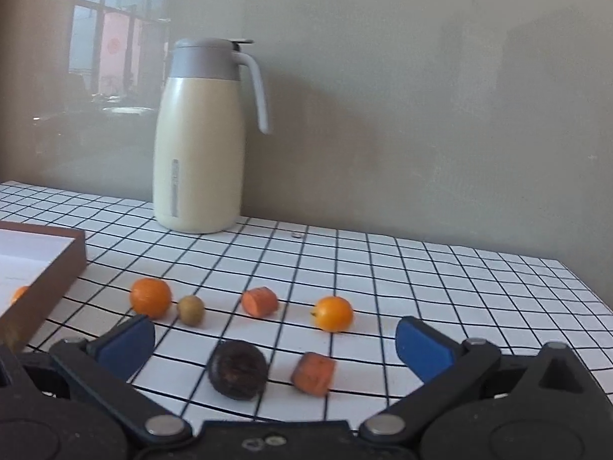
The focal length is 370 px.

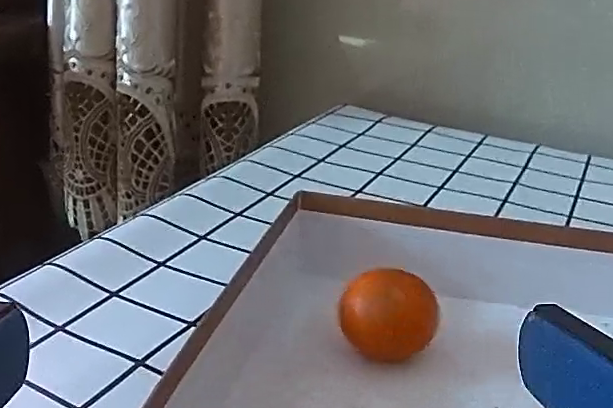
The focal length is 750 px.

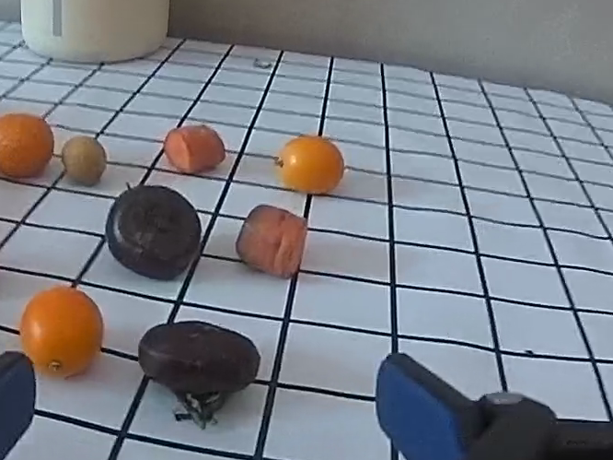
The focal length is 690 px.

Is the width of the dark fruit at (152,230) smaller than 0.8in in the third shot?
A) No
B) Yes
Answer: A
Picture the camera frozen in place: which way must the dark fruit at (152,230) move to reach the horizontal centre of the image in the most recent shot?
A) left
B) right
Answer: B
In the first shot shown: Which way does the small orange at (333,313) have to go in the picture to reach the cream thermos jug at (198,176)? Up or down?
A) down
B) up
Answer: B
